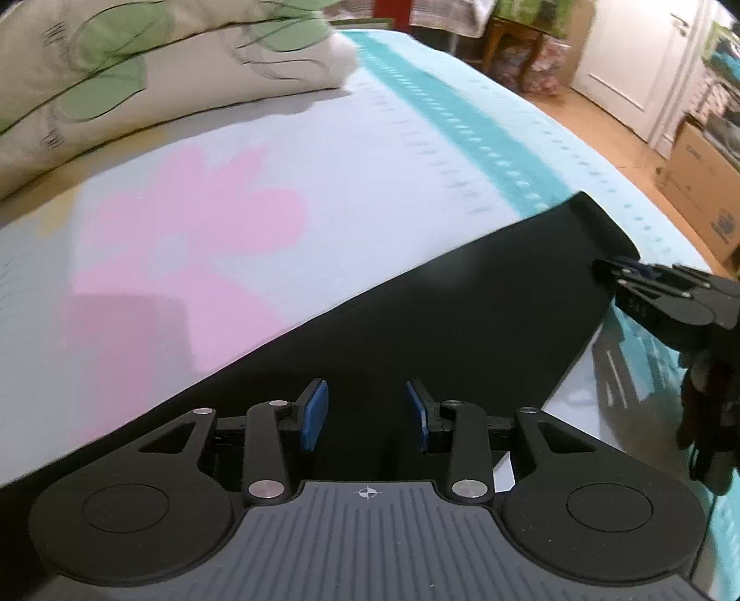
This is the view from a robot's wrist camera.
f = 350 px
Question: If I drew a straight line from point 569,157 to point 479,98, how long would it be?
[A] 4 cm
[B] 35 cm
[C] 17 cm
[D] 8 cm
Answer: C

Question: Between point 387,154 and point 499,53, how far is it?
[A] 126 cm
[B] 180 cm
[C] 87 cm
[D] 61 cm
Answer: B

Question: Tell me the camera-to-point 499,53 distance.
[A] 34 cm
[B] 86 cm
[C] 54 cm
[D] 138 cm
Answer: D

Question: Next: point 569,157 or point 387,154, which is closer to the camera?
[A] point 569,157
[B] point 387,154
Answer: B

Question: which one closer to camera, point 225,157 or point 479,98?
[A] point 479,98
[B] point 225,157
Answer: B

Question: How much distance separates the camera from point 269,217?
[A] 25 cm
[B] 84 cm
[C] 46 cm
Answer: A

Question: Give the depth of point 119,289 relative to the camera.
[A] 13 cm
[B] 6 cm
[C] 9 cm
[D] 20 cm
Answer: D

